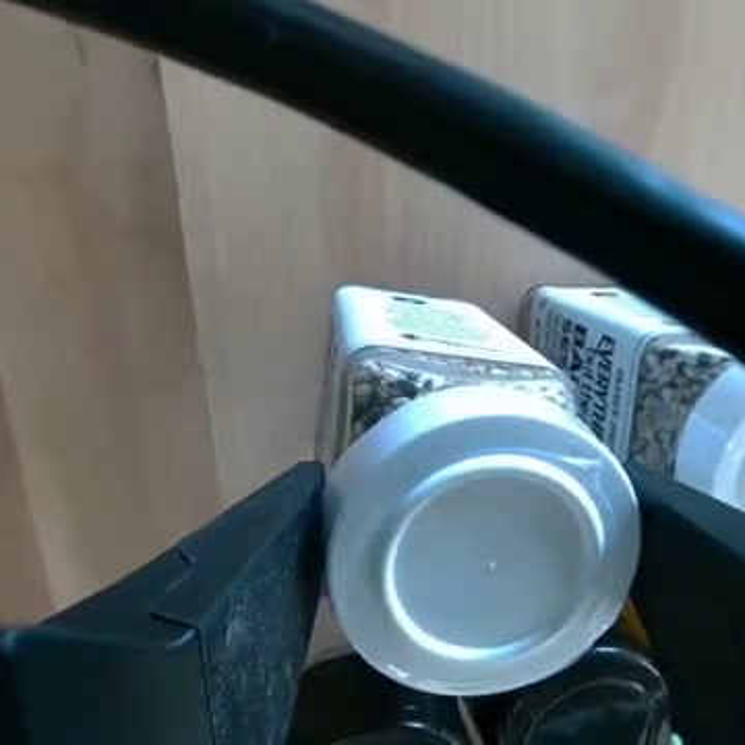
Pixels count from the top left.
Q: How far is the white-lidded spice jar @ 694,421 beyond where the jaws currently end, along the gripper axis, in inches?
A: 1.0 in
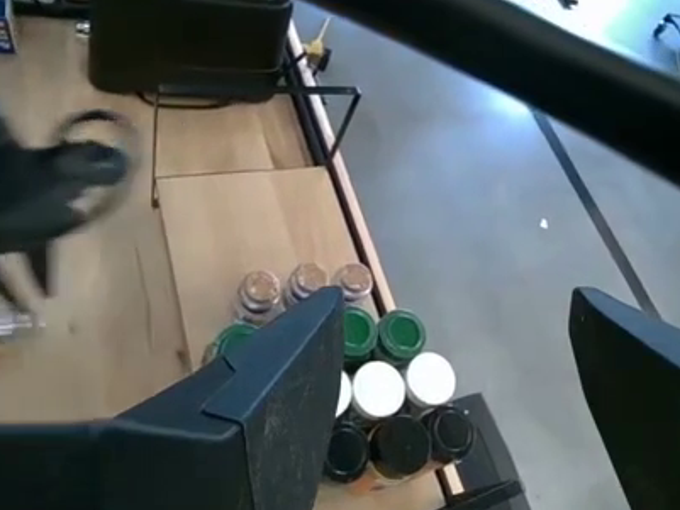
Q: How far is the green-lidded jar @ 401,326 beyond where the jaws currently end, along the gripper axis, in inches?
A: 12.7 in
